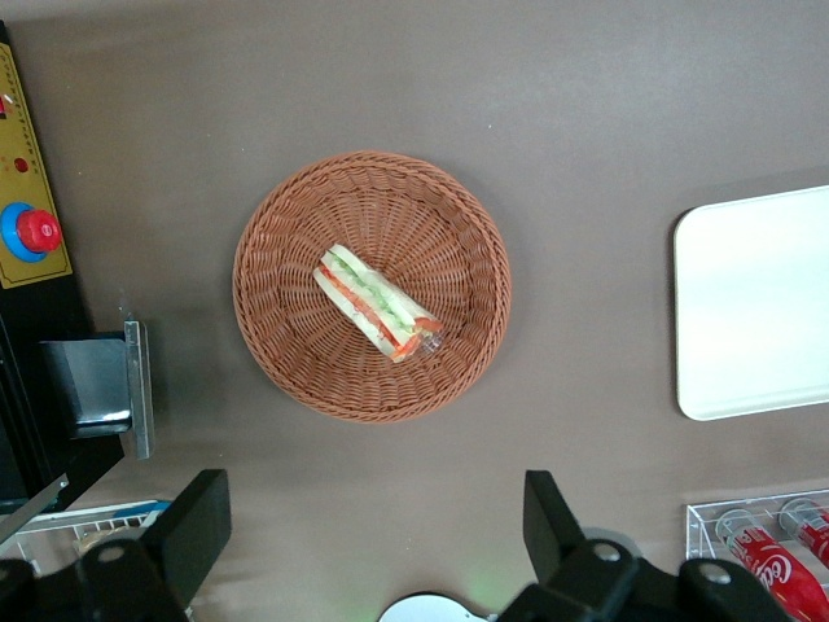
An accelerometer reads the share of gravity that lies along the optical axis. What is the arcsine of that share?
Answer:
75°
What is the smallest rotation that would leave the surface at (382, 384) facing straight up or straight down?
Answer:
40°
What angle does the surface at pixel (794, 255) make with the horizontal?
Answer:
1°
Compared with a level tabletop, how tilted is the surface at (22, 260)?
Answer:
90°
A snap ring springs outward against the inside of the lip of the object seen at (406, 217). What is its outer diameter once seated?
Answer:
27 centimetres
